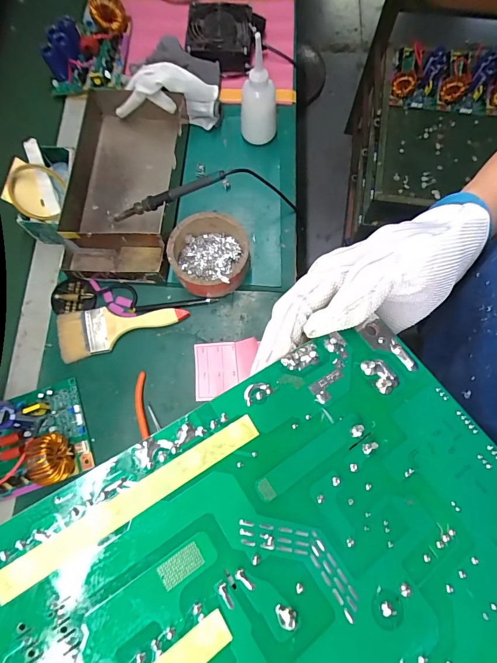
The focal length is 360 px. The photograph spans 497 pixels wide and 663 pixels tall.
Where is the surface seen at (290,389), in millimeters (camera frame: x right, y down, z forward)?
(19, 26, 166)

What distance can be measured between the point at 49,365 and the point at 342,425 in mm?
535

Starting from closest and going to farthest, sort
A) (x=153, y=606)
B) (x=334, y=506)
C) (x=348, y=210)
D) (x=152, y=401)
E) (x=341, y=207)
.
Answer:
1. (x=153, y=606)
2. (x=334, y=506)
3. (x=152, y=401)
4. (x=348, y=210)
5. (x=341, y=207)

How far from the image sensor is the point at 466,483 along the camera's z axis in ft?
0.52

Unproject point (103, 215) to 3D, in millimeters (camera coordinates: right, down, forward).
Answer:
(-249, -199, 624)

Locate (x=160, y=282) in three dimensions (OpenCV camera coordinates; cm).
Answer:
(-14.3, -8.0, 59.2)

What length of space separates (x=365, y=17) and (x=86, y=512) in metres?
2.51

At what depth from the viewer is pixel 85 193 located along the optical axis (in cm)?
64.6

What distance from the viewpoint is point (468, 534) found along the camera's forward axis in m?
0.15

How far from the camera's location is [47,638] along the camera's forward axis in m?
0.12

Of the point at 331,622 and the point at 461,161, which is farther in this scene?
the point at 461,161

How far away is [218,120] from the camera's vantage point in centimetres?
68.7

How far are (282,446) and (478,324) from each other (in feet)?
0.47

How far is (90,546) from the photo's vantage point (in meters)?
0.13

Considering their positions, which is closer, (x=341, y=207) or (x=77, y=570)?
(x=77, y=570)

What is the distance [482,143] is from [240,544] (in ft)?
4.26

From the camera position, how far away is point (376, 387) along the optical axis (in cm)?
17.3

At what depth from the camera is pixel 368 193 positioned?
3.866ft

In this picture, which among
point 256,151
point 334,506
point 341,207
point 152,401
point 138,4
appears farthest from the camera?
point 341,207

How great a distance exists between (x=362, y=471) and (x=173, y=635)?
9.0 cm

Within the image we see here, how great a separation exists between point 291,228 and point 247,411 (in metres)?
0.52

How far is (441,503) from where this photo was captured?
15.2 cm

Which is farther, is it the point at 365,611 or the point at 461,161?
the point at 461,161
